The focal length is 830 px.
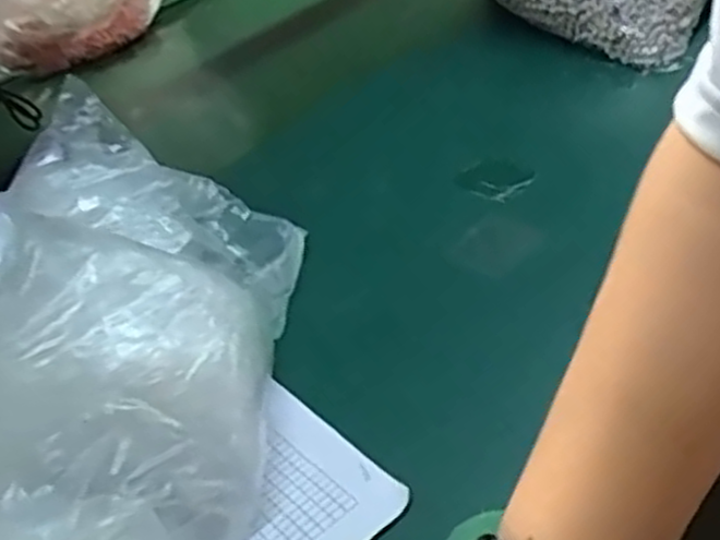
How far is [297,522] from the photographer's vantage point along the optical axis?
0.451 m

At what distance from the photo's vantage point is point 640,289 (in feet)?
0.906

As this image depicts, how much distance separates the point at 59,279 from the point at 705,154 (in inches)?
11.79

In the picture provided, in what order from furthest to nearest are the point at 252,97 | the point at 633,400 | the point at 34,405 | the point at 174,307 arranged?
the point at 252,97 > the point at 174,307 > the point at 34,405 > the point at 633,400

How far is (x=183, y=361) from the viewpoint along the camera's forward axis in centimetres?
43.2

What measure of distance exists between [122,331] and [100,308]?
0.015 metres

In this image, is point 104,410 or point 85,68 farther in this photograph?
point 85,68

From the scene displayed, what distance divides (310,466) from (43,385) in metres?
0.151

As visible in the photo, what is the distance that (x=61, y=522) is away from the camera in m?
0.358

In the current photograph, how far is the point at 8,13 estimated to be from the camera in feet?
3.261

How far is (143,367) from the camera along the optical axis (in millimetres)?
421

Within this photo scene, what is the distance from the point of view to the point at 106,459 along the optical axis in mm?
380

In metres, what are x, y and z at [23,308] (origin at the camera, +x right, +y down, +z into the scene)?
(-0.150, 0.018, 0.401)

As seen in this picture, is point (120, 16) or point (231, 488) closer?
point (231, 488)

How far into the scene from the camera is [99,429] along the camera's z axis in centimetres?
38.1

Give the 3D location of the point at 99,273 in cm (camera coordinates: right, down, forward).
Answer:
(-12.6, 0.2, 43.1)

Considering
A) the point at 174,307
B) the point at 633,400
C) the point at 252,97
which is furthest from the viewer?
the point at 252,97

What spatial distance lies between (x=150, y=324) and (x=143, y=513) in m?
0.100

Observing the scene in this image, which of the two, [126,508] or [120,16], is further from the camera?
[120,16]

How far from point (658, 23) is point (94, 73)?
623 millimetres

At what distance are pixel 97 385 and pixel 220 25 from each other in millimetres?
814

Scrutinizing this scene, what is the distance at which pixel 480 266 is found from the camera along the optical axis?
25.05 inches

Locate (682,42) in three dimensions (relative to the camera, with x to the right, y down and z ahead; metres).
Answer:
(0.312, -0.221, 0.772)
